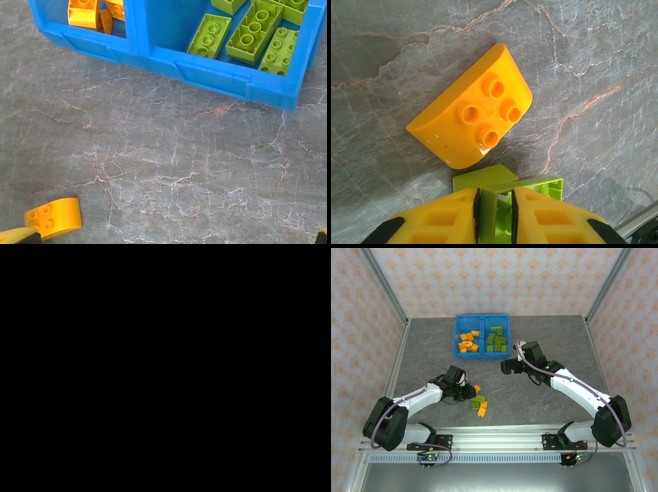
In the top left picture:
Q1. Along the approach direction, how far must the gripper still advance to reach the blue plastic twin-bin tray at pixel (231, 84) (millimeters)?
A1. Still 180 mm.

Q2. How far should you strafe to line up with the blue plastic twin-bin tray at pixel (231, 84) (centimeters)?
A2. Maybe 4.9 cm to the right.

